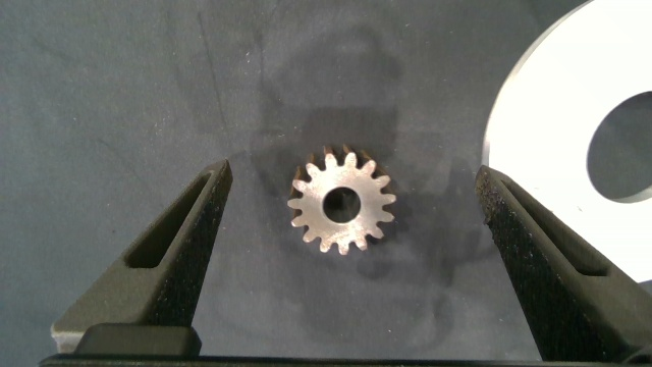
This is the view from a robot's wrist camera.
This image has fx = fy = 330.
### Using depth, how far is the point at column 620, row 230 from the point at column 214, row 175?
7.5 inches

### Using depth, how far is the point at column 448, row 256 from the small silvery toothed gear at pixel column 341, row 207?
2.4 inches

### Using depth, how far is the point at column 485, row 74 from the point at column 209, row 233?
5.2 inches

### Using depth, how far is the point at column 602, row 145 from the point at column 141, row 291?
7.7 inches

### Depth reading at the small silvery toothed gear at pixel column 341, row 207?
6.2 inches

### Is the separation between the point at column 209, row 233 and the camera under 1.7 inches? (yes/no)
no

